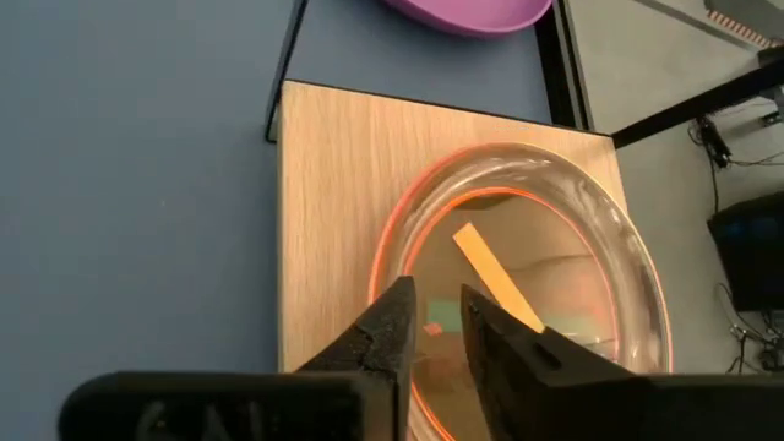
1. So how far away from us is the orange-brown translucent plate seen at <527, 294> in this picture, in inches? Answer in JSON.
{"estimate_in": 6.9}
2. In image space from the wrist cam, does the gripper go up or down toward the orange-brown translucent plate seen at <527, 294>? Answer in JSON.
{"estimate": "down"}
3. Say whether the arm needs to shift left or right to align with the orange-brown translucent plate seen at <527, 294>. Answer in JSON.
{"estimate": "right"}
